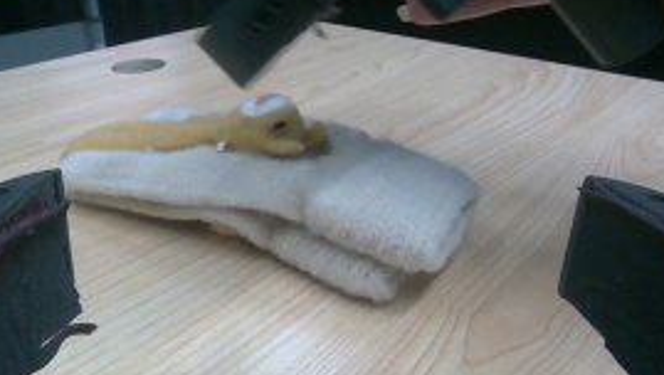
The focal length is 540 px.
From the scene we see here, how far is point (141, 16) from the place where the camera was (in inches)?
72.96

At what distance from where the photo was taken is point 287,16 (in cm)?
16.5

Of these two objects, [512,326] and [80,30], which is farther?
[80,30]

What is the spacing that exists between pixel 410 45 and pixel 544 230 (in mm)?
338

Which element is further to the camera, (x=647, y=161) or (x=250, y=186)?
(x=647, y=161)

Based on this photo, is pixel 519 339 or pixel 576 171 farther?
pixel 576 171

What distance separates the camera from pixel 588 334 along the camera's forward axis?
194 mm

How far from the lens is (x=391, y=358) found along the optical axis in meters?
0.179

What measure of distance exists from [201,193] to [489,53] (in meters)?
0.391

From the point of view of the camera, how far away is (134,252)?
0.732ft

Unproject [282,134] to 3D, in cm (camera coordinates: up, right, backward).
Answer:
(2.1, -2.0, -21.5)

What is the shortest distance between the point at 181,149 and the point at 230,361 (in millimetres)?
100

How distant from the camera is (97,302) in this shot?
19.4cm

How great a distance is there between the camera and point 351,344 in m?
0.184

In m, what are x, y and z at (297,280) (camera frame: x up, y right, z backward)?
(-0.036, -0.014, -0.212)

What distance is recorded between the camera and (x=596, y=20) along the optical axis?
0.180m

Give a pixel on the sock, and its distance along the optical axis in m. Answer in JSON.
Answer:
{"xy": [361, 210], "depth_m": 0.192}

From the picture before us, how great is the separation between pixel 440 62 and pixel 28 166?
1.156 ft
